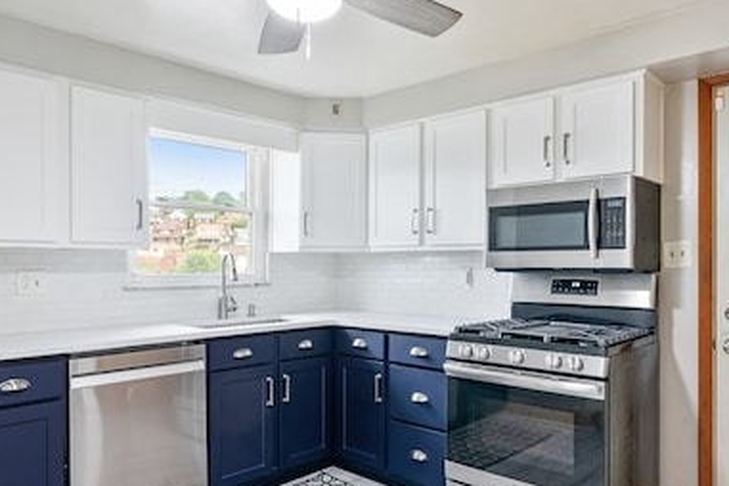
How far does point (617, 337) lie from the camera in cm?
248

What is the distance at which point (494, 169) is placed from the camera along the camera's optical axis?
3.25m

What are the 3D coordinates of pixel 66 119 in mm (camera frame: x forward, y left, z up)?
(2977, 1443, 596)

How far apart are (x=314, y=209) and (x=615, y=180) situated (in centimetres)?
201

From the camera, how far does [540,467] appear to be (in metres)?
2.49

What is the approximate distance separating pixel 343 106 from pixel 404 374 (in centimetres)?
192

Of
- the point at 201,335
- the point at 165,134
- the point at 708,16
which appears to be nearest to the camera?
the point at 708,16

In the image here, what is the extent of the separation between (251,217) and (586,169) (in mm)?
2289

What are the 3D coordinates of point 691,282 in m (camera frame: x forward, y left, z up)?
(2.74, -1.60, -0.19)

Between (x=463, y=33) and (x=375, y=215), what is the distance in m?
1.39

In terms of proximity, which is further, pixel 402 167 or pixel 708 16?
pixel 402 167

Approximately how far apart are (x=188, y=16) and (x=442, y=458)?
2512 mm

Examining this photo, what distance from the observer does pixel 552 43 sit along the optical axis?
297 centimetres

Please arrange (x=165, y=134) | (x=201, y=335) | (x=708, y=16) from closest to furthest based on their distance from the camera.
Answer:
(x=708, y=16) → (x=201, y=335) → (x=165, y=134)

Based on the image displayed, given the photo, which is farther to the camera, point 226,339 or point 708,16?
point 226,339

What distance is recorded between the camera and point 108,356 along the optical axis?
2.67m

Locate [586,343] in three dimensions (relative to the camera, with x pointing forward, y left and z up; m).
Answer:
(2.38, -0.94, -0.42)

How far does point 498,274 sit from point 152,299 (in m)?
2.07

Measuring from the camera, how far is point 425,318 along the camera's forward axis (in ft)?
12.3

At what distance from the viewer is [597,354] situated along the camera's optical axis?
7.69ft

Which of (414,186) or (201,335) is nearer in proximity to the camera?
(201,335)

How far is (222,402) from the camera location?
3.07 meters

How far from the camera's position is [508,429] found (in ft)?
8.62
